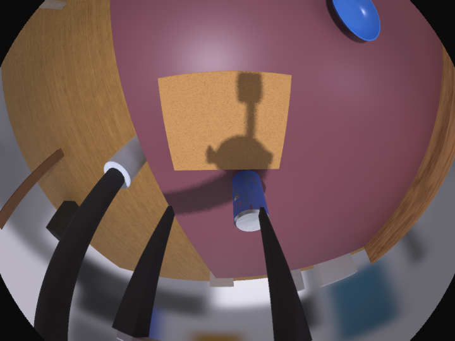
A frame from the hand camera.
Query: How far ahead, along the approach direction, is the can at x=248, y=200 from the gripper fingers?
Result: 10.8 centimetres
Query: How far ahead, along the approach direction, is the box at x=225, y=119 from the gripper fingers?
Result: 17.3 centimetres
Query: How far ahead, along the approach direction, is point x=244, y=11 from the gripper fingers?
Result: 19.9 centimetres
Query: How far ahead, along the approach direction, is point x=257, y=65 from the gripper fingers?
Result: 20.0 centimetres
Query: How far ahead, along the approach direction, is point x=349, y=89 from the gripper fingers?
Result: 20.1 centimetres
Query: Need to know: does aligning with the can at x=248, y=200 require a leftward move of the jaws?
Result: No
